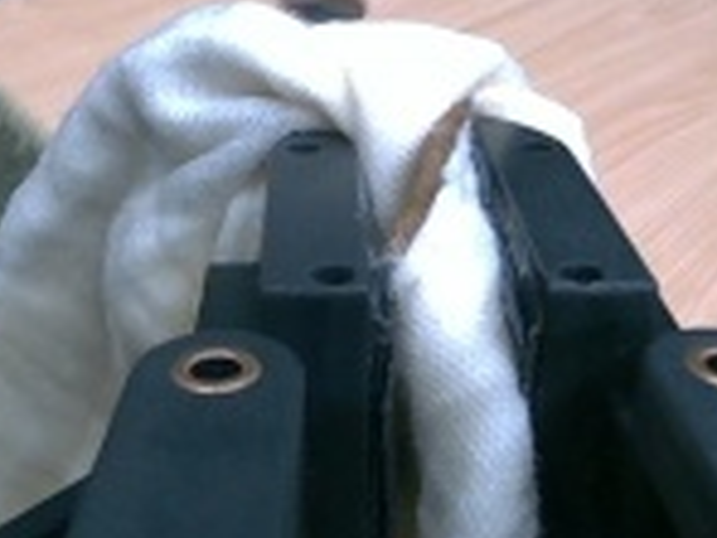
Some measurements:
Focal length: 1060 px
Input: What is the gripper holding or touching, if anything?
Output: A white cloth
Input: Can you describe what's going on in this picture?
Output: Two black gripper fingers reach into view with a white, woven-looking cloth bunched between and around them. Behind them is a light surface with a wood-grain look, and a dark greenish patch shows at the left edge.
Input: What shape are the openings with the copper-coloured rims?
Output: They are round holes, looking oval from this angle.
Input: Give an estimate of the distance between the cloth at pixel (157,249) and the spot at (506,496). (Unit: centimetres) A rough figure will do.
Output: 5 centimeters
